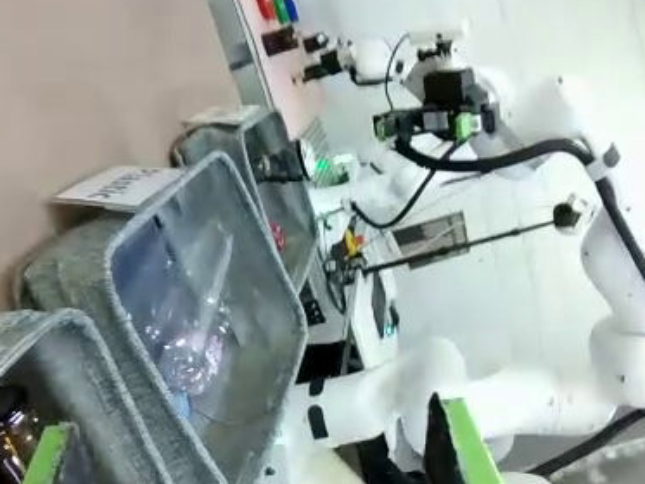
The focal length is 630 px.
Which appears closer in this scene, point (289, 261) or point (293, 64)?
point (289, 261)

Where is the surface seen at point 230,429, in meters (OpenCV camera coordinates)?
(-0.078, 0.165, 0.531)

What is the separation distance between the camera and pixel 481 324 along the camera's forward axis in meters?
3.529

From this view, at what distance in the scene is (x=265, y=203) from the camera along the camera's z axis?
97.8cm

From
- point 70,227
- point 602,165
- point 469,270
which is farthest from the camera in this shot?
point 469,270

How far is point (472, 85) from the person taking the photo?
29.77 inches

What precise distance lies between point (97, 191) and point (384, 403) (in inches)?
24.97

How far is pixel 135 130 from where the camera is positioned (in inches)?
25.11

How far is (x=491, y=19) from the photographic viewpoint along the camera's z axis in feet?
9.450

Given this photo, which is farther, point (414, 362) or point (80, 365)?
point (414, 362)

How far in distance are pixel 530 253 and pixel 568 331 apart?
558mm

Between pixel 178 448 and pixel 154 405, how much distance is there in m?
0.036

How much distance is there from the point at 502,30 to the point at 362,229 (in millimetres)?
1238

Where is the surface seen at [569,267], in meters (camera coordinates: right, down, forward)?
(1.395, 0.132, 3.350)

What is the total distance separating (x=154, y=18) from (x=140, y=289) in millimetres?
404

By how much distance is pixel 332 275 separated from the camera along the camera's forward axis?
2.214 metres

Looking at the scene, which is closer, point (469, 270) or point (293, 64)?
point (293, 64)

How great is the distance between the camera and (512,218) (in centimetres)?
317.3

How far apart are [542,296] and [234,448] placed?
3.218m

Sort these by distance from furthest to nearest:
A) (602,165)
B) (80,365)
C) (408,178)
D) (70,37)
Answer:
(408,178) > (602,165) > (70,37) > (80,365)

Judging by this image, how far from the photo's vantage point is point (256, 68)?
1760mm

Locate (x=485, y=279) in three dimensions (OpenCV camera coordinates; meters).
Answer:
(0.912, 0.202, 3.433)

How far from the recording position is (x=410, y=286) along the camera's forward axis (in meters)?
3.499
